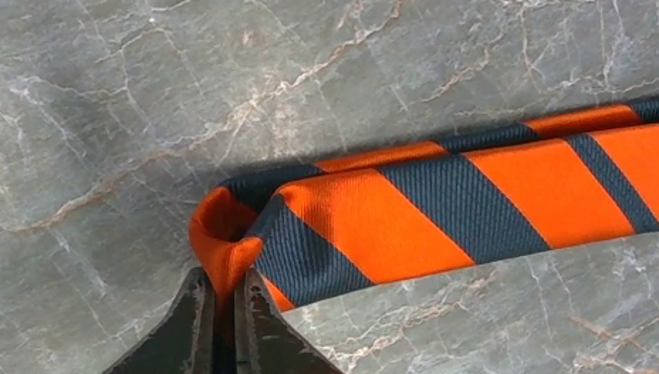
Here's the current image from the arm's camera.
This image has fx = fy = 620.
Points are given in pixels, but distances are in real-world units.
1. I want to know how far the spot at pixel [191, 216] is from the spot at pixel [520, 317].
Taking depth into account, the spot at pixel [191, 216] and the spot at pixel [520, 317] are 11.7 cm apart.
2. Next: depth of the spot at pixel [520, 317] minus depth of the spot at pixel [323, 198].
Relative to the spot at pixel [323, 198], the spot at pixel [520, 317] is further back by 4.6 cm.
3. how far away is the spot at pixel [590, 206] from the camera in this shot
The camera is separated from the spot at pixel [590, 206] by 19.8 cm.
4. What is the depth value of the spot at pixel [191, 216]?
The camera sees the spot at pixel [191, 216] at a depth of 16.1 cm.
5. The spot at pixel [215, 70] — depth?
Looking through the camera, the spot at pixel [215, 70] is about 15.3 cm away.
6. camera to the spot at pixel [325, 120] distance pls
The distance between the camera and the spot at pixel [325, 120] comes out to 16.8 cm.
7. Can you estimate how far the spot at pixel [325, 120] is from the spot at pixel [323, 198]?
Going straight from the spot at pixel [323, 198] to the spot at pixel [325, 120] covers 2.1 cm.
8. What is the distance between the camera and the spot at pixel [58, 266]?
From the viewpoint of this photo, the spot at pixel [58, 266] is 15.2 cm away.
